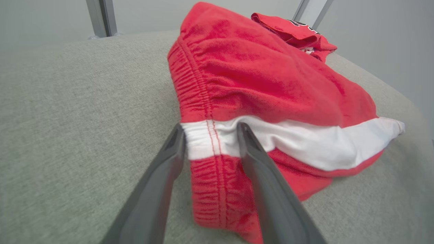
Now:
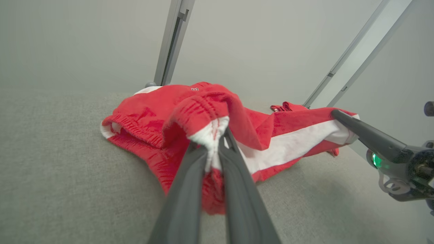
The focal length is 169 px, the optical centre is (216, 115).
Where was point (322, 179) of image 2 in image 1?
hidden
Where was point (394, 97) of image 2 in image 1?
out of view
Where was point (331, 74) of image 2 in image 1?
out of view
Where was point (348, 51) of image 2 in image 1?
out of view
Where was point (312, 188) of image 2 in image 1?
hidden
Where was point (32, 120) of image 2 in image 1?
out of view
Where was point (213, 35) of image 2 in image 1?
out of view
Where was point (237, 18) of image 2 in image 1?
out of view
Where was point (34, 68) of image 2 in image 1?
out of view
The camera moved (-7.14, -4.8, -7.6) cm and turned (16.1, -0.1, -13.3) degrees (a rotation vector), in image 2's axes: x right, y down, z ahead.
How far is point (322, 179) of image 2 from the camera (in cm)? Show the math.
Match in image 1: hidden, so can't triangulate
Depth by eye ≈ 30.0 cm
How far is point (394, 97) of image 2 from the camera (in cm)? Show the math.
Match in image 1: out of view, so can't triangulate
Depth by eye ≈ 84.9 cm
